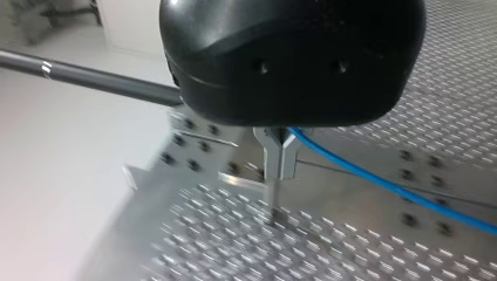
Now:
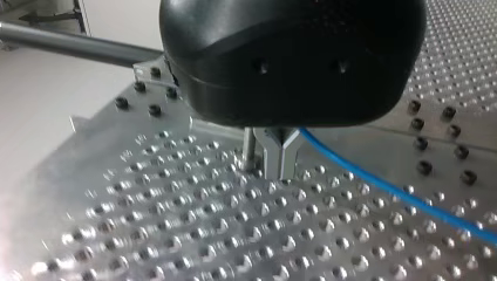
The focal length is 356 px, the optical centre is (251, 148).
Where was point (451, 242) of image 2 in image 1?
out of view
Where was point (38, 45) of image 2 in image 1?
[79, 81]
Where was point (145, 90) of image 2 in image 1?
[184, 144]
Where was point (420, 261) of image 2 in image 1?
out of view
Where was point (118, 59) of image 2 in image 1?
[151, 96]
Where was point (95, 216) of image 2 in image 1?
[161, 265]
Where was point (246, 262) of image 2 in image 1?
out of view
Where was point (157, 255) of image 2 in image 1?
out of view
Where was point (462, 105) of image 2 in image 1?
[445, 153]
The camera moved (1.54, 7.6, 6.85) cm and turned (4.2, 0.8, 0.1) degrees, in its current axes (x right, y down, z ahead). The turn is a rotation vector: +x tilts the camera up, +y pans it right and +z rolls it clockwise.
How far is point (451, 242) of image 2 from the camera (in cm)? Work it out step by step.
Match in image 1: out of view, so can't triangulate
Estimated depth ~ 21.0 cm
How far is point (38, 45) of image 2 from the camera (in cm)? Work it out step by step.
Match in image 1: (79, 81)
Lens distortion: small
With the camera's turn undone = (79, 81) rotated by (-4.2, -0.8, -0.1) degrees = (75, 108)
Shift in y = 108 - 45 = 63 px
Pixels from centre = 108 - 148 = -40 px
Depth = (focal length * move down - pixels from centre * move ahead) / shift = (356 * 7.6 - (-40) * 6.85) / 63 = (2705.6 - (-274)) / 63 = 2979.6 / 63 = 47.3 cm
